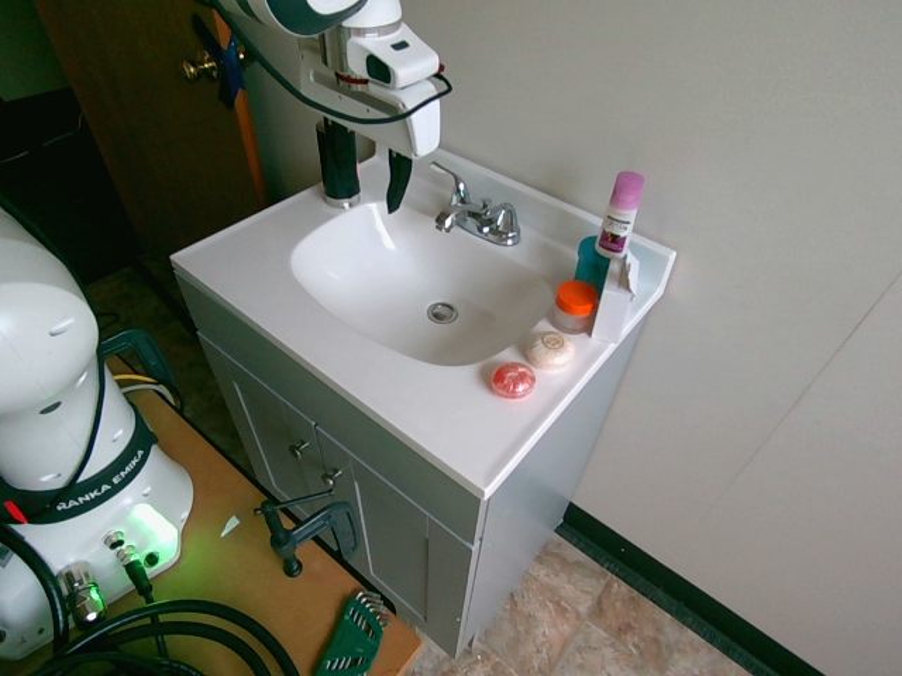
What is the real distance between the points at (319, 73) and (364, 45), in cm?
11.6
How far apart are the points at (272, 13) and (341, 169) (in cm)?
25.5
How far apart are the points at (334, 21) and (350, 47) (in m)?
0.059
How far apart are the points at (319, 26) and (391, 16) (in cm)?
9.7
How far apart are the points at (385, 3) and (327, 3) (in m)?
0.091
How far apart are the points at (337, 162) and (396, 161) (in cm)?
11.4
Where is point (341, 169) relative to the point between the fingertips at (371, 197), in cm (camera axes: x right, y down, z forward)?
-3.7, -3.4, -0.8
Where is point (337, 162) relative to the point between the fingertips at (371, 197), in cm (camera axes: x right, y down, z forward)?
-4.2, -4.2, -1.0
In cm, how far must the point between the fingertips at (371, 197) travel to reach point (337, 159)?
6.2
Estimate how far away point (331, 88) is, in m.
0.629
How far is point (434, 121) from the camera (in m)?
0.588
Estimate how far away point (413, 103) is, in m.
0.558
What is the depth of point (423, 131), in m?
0.581
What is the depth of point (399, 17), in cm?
55.8
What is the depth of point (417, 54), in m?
0.553
